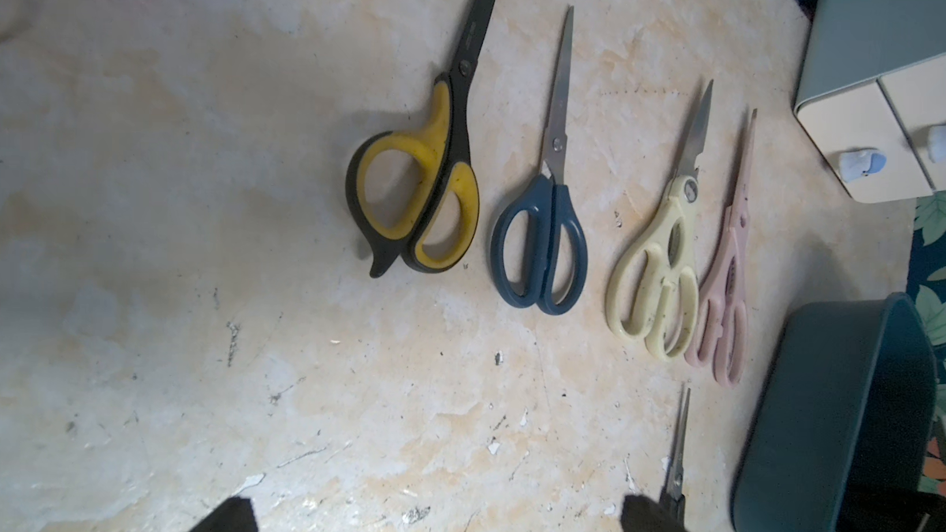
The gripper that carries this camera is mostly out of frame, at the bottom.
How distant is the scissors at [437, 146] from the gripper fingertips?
6 inches
